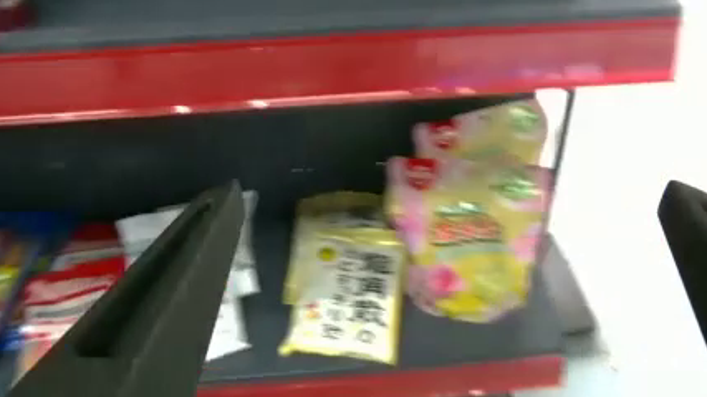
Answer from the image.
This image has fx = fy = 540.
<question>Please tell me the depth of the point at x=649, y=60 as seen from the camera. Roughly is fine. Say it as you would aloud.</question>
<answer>thirty-two centimetres</answer>
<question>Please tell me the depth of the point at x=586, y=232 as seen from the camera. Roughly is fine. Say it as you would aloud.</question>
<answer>one hundred thirty-four centimetres</answer>
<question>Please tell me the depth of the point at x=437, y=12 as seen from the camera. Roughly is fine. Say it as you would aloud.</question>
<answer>thirty-two centimetres</answer>
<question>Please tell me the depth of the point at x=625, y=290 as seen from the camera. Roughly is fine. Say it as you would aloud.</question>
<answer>one hundred twenty-two centimetres</answer>
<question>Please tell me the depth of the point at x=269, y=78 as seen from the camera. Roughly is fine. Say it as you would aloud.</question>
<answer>thirty-two centimetres</answer>
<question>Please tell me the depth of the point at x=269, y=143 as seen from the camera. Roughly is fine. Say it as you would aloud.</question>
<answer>seventy-six centimetres</answer>
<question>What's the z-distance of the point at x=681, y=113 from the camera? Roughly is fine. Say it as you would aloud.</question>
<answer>one hundred sixty-four centimetres</answer>
